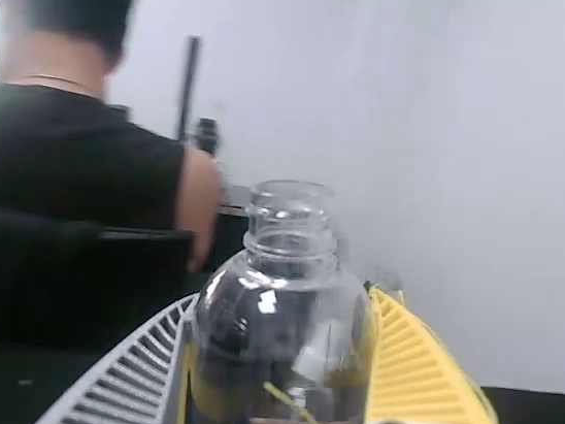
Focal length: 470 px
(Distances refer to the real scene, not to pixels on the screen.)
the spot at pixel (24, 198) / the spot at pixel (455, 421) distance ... 0.514 meters
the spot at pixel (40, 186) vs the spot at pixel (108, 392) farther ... the spot at pixel (40, 186)
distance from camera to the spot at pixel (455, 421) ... 0.083 meters
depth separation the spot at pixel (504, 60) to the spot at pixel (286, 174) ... 0.984 meters
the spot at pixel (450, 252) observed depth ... 1.330 meters
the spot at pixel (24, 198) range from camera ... 0.493 meters
